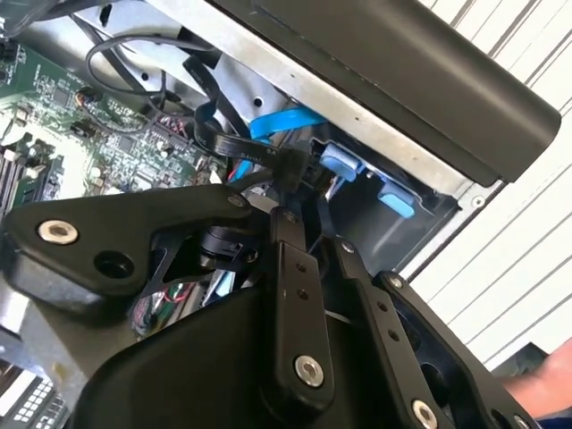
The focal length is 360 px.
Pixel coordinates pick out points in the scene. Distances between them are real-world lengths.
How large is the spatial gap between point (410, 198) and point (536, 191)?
9.04 inches

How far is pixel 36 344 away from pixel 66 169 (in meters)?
0.289

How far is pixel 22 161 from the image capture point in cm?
28.8

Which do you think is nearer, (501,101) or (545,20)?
(501,101)

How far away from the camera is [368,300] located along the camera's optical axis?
94 mm

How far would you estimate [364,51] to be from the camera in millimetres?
120

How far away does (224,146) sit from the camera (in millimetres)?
115

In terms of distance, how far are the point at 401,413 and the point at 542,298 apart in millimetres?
392

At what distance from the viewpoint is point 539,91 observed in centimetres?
27.4

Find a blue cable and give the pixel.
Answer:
[278,121]

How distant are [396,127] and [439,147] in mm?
18

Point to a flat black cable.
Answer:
[223,141]

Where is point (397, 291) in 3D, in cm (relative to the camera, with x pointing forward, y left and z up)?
(11.3, -3.6, -2.5)

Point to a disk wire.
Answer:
[293,169]

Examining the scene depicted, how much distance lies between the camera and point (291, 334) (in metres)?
0.071

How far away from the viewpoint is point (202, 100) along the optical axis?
0.940 ft

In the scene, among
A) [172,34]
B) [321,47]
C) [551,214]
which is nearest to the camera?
[321,47]

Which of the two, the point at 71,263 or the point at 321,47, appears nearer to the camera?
the point at 71,263

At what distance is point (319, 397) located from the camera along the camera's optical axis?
62mm

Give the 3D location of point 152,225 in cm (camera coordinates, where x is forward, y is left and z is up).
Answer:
(8.4, 3.2, -0.3)
